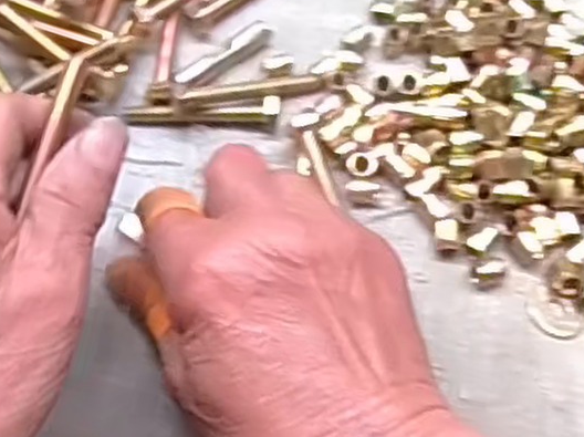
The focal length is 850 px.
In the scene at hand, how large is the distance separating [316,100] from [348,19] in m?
0.049

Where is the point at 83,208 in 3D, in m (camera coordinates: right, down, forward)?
(-0.063, -0.003, 0.256)

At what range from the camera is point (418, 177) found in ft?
1.117

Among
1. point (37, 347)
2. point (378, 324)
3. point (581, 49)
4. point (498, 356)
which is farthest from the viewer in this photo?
point (581, 49)

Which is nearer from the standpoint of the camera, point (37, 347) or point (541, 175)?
point (37, 347)

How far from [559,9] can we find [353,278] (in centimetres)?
19.0

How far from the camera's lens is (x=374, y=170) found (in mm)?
343

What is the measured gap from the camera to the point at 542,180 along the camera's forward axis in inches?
13.40

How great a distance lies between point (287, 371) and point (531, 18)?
0.207 metres

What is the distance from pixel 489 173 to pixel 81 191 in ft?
0.523

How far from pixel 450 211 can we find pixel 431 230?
0.010 meters

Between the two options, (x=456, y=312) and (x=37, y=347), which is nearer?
(x=37, y=347)

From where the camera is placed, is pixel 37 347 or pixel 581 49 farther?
pixel 581 49

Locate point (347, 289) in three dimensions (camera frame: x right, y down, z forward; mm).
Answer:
(17, 21, 262)

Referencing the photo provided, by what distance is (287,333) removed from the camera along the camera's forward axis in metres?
0.254

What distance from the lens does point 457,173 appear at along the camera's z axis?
33.8 centimetres

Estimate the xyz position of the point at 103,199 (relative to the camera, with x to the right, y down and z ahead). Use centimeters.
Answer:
(-5.9, -0.6, 26.2)

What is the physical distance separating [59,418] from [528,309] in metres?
0.176

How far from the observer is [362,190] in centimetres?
34.3

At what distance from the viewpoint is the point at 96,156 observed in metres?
0.264

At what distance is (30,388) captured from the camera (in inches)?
9.27

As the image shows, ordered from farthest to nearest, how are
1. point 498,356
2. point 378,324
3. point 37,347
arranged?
point 498,356, point 378,324, point 37,347

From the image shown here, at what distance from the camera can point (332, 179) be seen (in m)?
0.339
